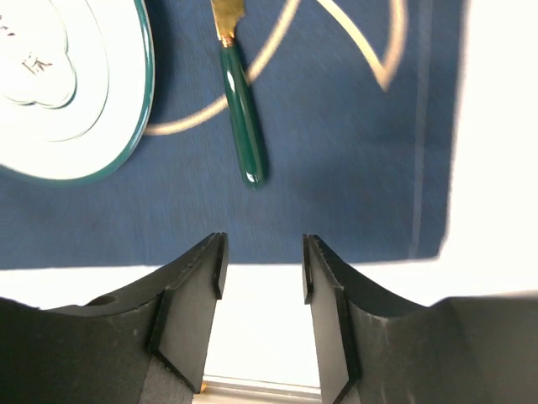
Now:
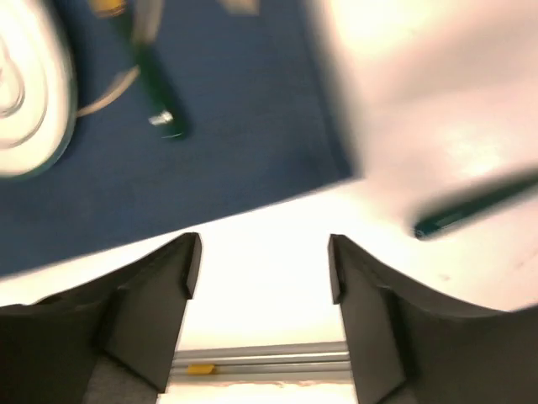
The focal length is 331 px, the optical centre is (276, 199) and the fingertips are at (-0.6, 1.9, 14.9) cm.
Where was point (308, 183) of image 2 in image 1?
[380, 254]
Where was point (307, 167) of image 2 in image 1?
[385, 236]
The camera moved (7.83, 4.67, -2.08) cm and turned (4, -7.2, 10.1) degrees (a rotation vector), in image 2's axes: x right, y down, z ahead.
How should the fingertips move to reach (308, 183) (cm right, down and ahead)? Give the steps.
Match in image 1: (380, 254)
Lens distortion: small
Without the rotation = (380, 254) rotated by (-4, 7.2, -10.1) degrees = (440, 257)
Disparity in x = 440 - 308 = 132 px
Pixels from centre = 440 - 276 = 164 px
Depth = (focal length * move right - pixels from centre * move ahead) / disparity = (331 * 7.83 - 164 * (-2.08)) / 132 = (2591.73 - (-341.12)) / 132 = 2932.85 / 132 = 22.2 cm
Right of the camera = (x - centre x) * depth / focal length = (308 - 276) * 22.2 / 331 = 2.1 cm
Down from the camera = (y - centre y) * depth / focal length = (183 - 199) * 22.2 / 331 = -1.1 cm
Offset = (right, down, depth) - fingertips = (2.1, -1.1, 22.2) - (-0.6, 1.9, 14.9) = (2.7, -3.0, 7.3) cm
Would closing now pinch that exact spot? no
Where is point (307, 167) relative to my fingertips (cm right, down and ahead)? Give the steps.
Match in image 1: (385, 236)
Lens distortion: small
Without the rotation = (385, 236) rotated by (-4, 7.2, -10.1) degrees = (442, 237)
Disparity in x = 442 - 307 = 135 px
Pixels from centre = 442 - 276 = 166 px
Depth = (focal length * move right - pixels from centre * move ahead) / disparity = (331 * 7.83 - 166 * (-2.08)) / 135 = (2591.73 - (-345.28)) / 135 = 2937.01 / 135 = 21.8 cm
Right of the camera = (x - centre x) * depth / focal length = (307 - 276) * 21.8 / 331 = 2.0 cm
Down from the camera = (y - centre y) * depth / focal length = (167 - 199) * 21.8 / 331 = -2.1 cm
Offset = (right, down, depth) - fingertips = (2.0, -2.1, 21.8) - (-0.6, 1.9, 14.9) = (2.6, -4.0, 6.9) cm
Would closing now pinch that exact spot? no
